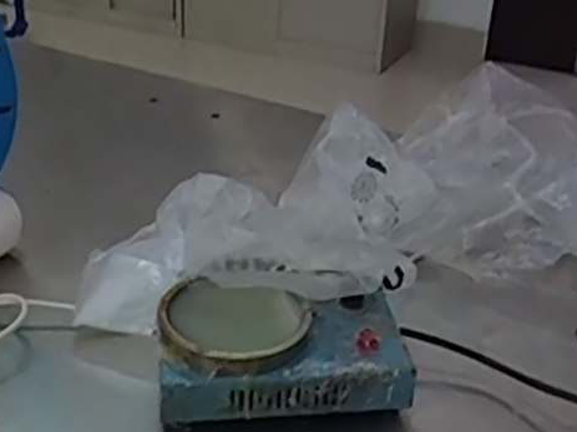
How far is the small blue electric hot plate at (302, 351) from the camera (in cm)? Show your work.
Edges: (159, 367), (408, 350)
Physical span ~ 15.3 cm
Span in pixels = sqrt((408 - 159)**2 + (367 - 350)**2) = 250 px
Focal length ~ 860 px
Distance from the camera = focal length * physical span / span in pixels = 860 * 15.3 / 250 = 52.6 cm
